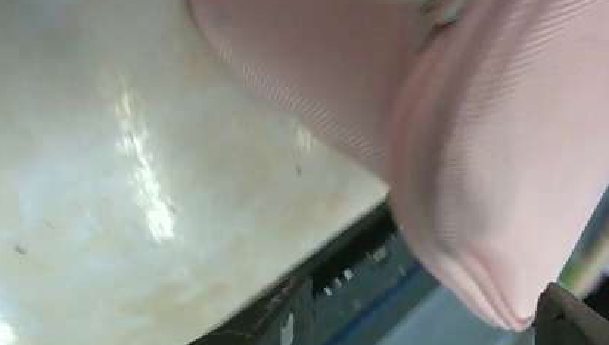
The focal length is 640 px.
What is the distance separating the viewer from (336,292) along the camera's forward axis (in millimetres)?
367

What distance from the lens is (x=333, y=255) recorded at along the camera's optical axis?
345 mm

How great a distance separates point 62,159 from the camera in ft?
0.62

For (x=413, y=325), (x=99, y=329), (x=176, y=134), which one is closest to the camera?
(x=176, y=134)

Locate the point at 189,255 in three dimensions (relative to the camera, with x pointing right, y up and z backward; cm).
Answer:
(-4.2, -3.2, -25.1)

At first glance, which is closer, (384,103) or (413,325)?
(384,103)

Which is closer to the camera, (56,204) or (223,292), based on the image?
(56,204)

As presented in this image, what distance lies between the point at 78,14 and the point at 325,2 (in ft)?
0.21

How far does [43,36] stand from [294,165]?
121mm

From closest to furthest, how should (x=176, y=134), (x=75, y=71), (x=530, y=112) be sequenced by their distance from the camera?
(x=530, y=112) → (x=75, y=71) → (x=176, y=134)

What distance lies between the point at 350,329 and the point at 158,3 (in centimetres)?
27.4

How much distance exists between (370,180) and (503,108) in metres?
0.21

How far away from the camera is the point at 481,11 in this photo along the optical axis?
0.11 meters

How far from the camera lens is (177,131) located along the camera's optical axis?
21.2cm

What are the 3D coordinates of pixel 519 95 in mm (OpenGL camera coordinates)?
(42, 15, -120)

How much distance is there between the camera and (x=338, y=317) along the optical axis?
38.3 centimetres

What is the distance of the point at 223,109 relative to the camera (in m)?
0.22

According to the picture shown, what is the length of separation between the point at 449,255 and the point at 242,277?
16.5cm

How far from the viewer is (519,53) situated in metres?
0.11

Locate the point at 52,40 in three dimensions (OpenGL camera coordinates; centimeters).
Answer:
(-5.9, 3.1, -16.7)

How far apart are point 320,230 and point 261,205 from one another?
5.7 centimetres

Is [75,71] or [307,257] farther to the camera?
[307,257]

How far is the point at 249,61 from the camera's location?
0.567 ft
